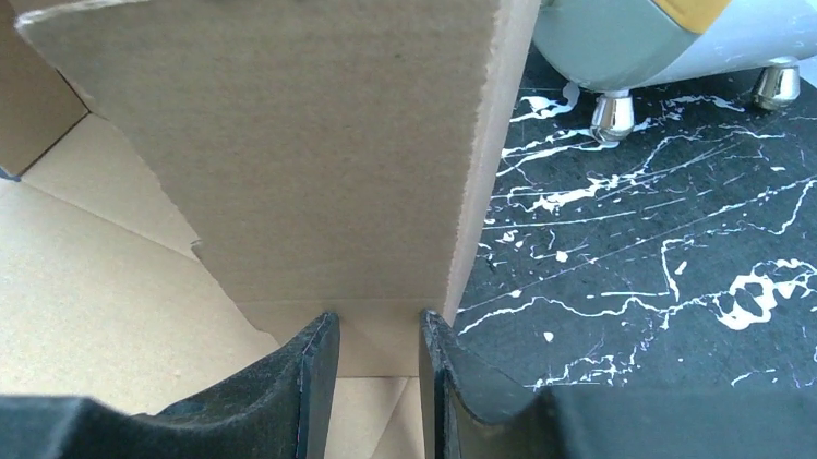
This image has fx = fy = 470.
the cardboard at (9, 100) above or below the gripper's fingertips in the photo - Above
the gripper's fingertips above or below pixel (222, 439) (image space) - Above
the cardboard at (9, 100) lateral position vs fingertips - Left: 19.9 cm
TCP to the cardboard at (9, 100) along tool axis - 14.8 cm
